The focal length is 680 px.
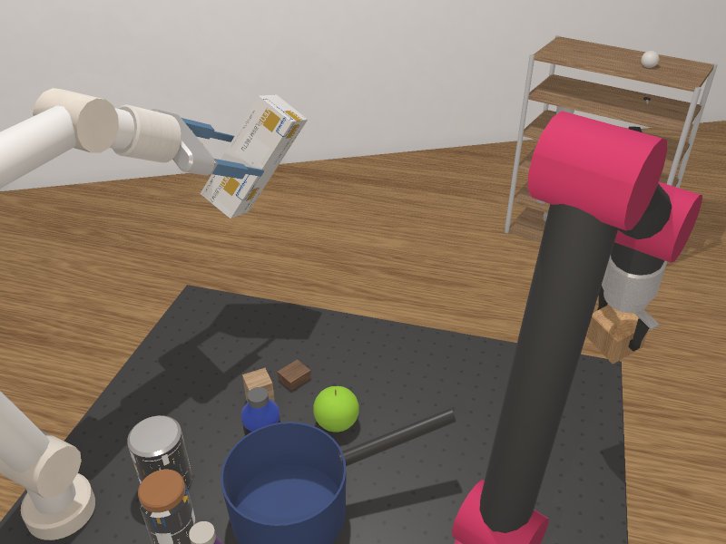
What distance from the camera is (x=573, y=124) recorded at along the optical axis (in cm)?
58.5

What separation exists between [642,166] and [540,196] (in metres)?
0.095

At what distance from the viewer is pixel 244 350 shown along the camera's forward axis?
1259mm

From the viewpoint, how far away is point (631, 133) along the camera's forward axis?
0.569 metres

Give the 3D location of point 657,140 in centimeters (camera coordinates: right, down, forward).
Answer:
(24.1, -10.7, 55.8)

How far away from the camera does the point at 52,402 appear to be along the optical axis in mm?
2150

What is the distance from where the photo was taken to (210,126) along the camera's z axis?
44.84 inches

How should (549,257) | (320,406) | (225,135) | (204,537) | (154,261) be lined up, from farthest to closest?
(154,261)
(225,135)
(320,406)
(204,537)
(549,257)

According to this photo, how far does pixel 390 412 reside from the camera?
113.8 centimetres

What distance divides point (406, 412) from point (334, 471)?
18.3 centimetres

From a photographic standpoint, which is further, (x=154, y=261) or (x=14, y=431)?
(x=154, y=261)

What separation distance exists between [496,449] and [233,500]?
420 millimetres

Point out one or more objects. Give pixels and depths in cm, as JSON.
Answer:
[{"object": "jar", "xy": [166, 508], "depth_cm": 85.9}, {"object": "pot", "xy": [299, 480], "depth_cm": 102.6}, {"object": "block", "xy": [613, 333], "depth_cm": 93.7}]

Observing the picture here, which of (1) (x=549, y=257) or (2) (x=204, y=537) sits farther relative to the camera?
(2) (x=204, y=537)

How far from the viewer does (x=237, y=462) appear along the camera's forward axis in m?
0.978

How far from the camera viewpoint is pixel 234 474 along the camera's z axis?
0.978 metres

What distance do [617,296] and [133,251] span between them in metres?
2.324

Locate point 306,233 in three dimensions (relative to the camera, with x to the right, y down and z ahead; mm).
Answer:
(-242, -165, 2915)
